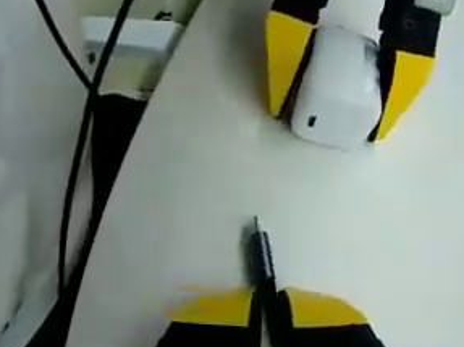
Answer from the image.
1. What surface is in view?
It's a smooth, whitish tabletop with a curved edge.
2. How wide is the object @ 332,92, so I know how far to open the claw?
approximately 3.6 cm
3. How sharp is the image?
Soft and slightly blurry
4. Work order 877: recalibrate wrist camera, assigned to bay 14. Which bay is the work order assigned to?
It's assigned to bay 14.
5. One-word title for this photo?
Grippers
6. what is distance of the object @ 332,92 to the camera
approximately 13.9 cm
